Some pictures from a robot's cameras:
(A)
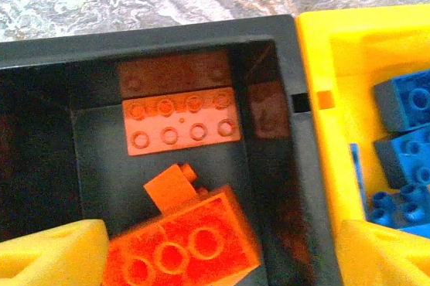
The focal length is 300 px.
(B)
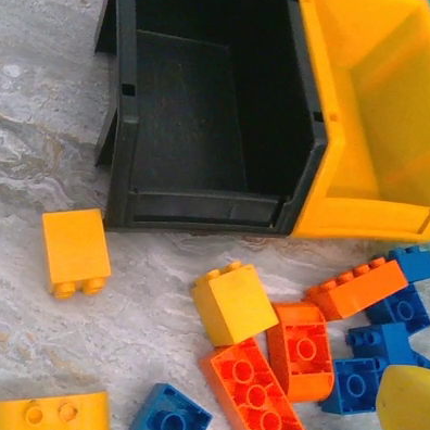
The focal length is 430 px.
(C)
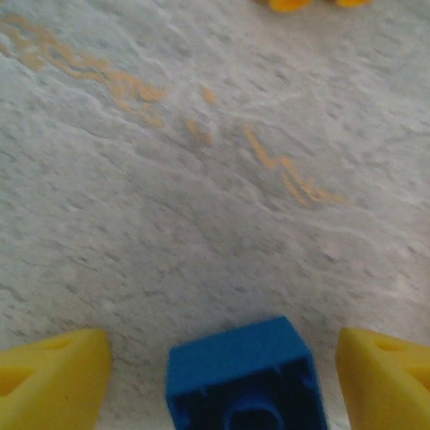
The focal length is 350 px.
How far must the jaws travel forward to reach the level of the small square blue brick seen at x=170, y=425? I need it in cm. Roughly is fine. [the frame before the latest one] 9 cm.
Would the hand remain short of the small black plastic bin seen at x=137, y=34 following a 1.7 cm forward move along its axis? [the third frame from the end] Yep.
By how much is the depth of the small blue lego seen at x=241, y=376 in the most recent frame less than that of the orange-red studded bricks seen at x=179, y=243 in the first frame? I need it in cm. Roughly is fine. 5 cm.
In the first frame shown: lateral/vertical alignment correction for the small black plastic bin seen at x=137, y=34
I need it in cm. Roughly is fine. Left: 3 cm, then up: 5 cm.
